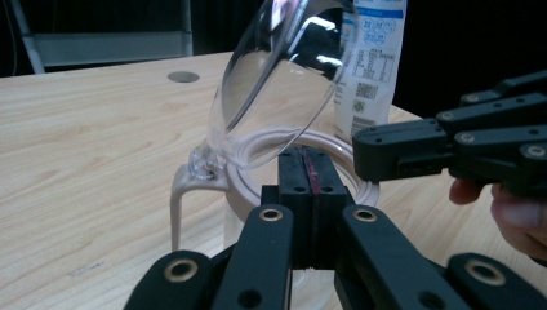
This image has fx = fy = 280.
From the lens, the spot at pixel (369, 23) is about 28.4 cm away.
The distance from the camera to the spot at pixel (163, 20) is 154.5 cm.
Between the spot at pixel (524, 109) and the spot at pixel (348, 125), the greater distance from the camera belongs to the spot at pixel (348, 125).
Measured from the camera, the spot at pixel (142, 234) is 20.6 cm away.
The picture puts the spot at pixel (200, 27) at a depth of 182.6 cm.
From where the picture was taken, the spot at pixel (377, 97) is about 29.8 cm away.
